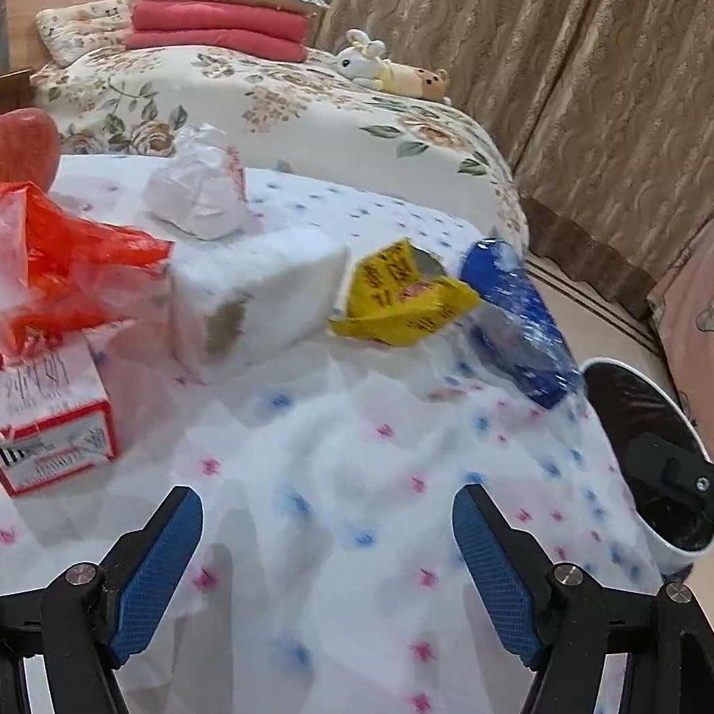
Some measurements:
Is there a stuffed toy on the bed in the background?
Yes, a plush toy is lying on the bed.
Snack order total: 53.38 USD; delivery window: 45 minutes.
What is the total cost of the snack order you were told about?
53.38 USD
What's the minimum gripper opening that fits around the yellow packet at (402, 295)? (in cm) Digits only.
6.2
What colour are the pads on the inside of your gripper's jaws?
Blue
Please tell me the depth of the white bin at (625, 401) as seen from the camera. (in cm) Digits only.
34.3
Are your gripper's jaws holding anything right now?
No, the jaws are open and empty.
